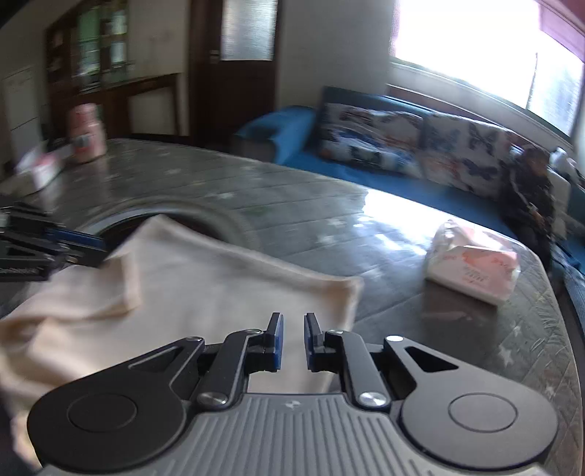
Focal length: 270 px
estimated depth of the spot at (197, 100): 79 in.
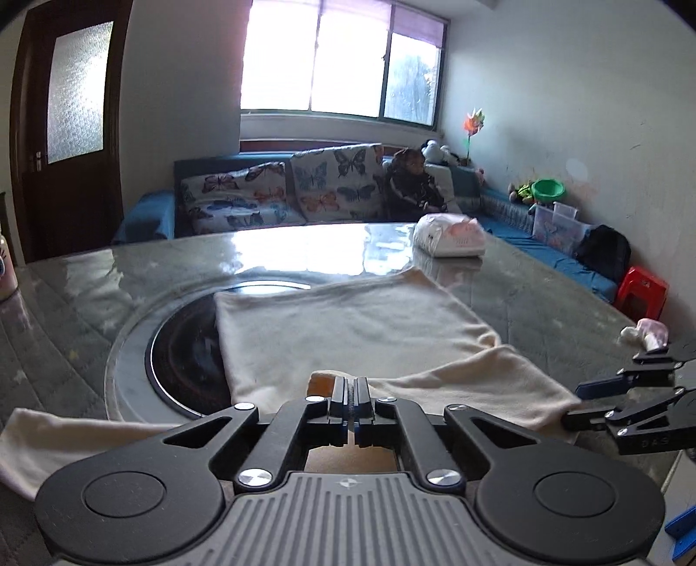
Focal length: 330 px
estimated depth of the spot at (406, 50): 94 in.
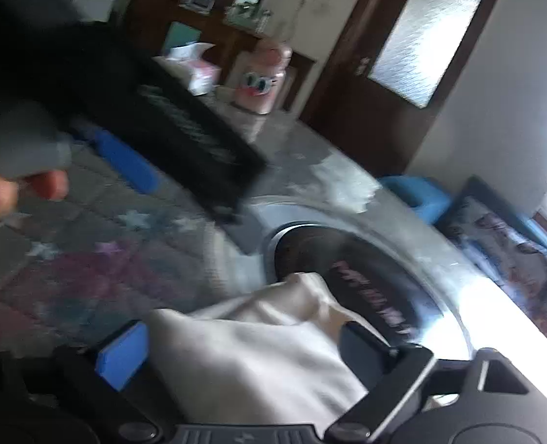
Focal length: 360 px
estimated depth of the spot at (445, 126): 73 in.
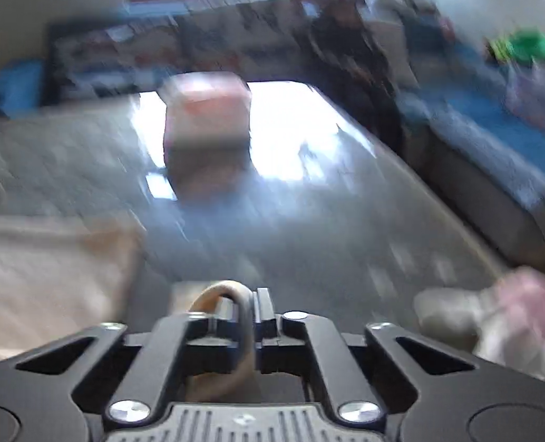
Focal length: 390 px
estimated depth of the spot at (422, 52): 79 in.
